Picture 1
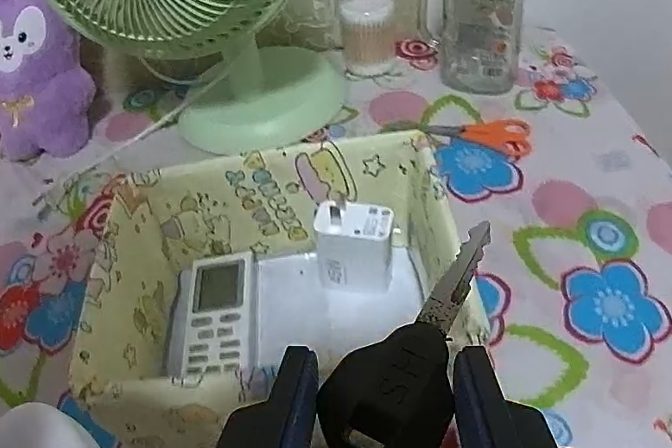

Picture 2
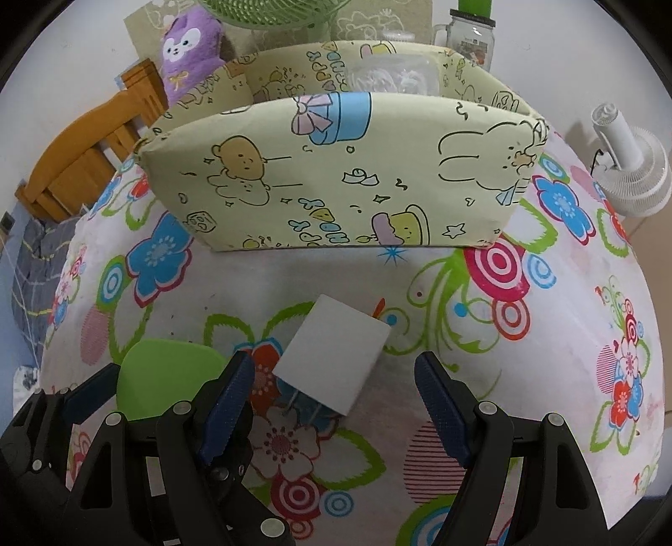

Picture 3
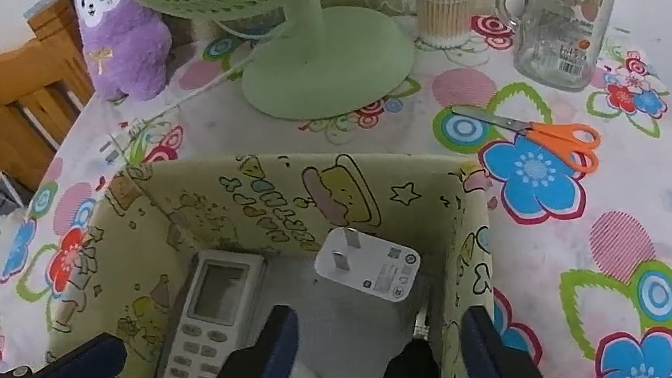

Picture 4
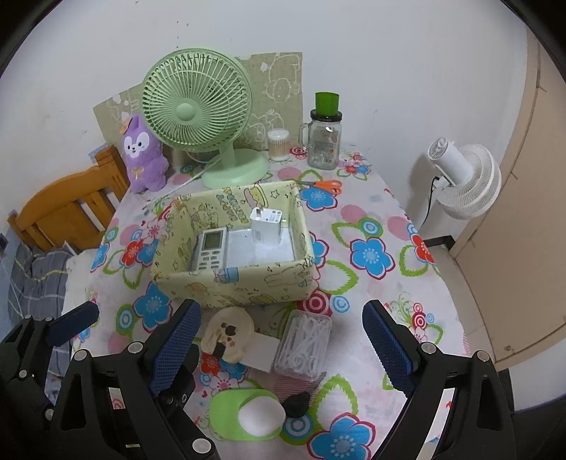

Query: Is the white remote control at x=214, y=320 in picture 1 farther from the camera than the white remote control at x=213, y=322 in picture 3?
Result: yes
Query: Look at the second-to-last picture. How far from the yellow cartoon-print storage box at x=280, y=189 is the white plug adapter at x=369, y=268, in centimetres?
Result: 5.9
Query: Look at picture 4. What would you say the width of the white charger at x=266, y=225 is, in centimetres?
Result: 4.7
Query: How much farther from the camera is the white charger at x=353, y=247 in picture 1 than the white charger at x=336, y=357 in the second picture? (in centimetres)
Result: 21.0
